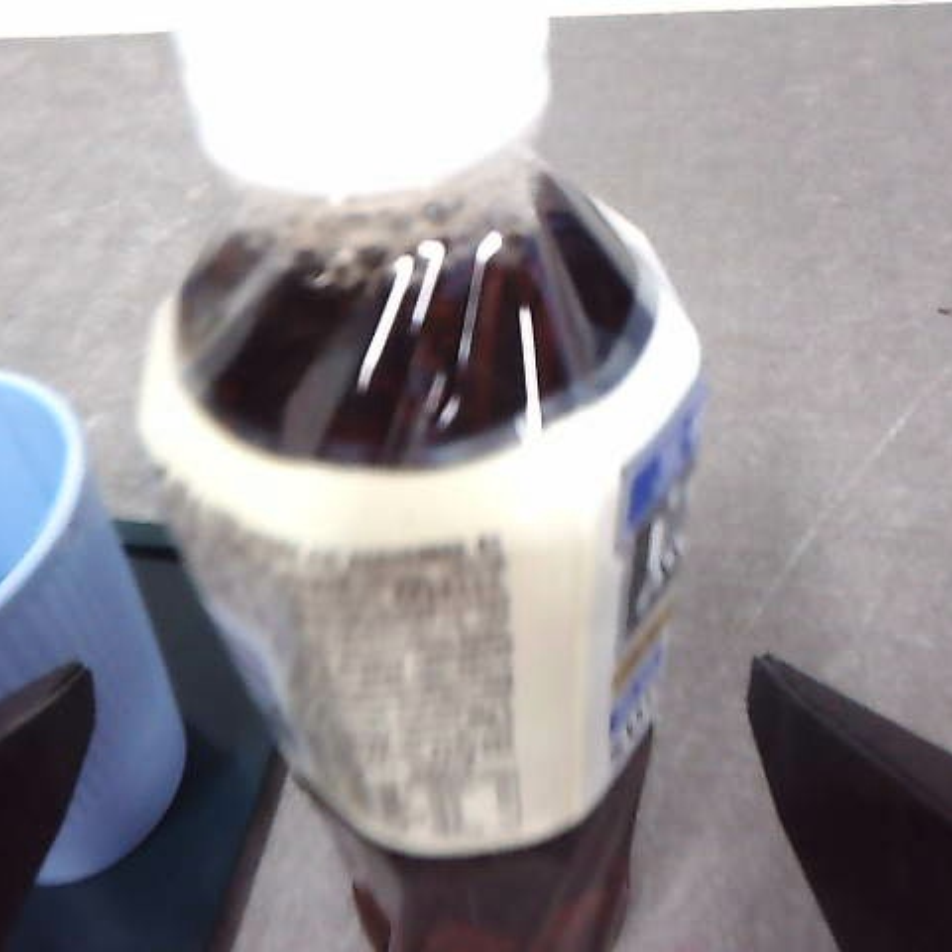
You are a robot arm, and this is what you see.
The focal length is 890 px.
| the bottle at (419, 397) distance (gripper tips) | 5.8 cm. |
